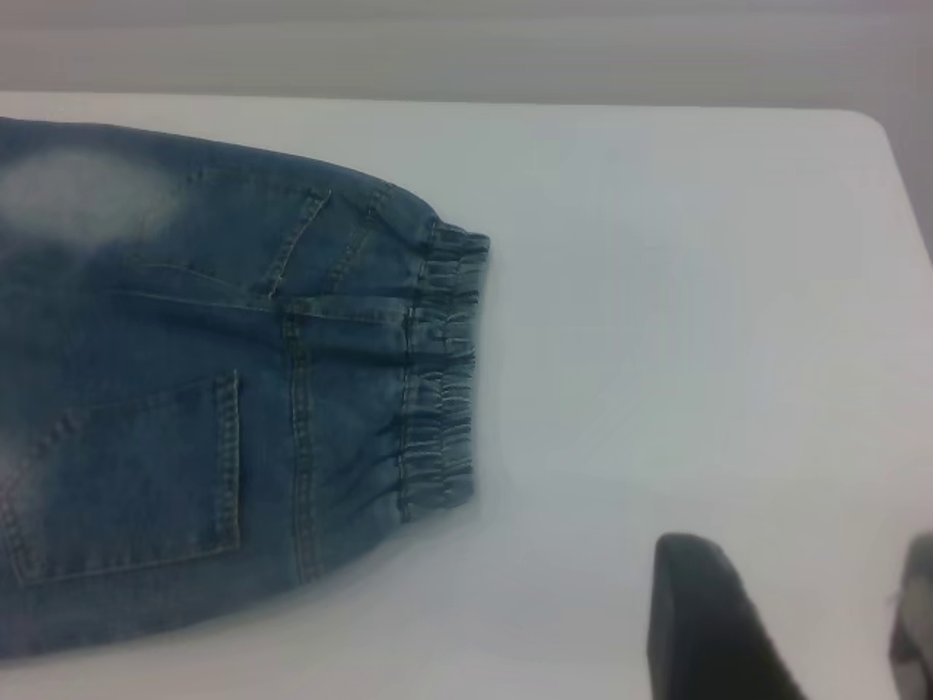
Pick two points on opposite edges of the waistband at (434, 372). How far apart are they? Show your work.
True size ≈ 3.9 cm
Endpoints: (407, 370), (471, 375)
Size in pixels = √((471 − 407)² + (375 − 370)²) = 64 px
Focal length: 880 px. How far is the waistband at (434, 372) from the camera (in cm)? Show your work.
Distance from the camera = focal length × true size / size in pixels = 880 × 3.9 / 64 = 53.6 cm
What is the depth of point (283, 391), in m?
0.531
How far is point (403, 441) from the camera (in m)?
0.502
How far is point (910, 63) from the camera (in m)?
0.700
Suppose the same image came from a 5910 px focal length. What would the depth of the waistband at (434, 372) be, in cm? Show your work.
Distance from the camera = focal length × true size / size in pixels = 5910 × 3.9 / 64 = 360.1 cm
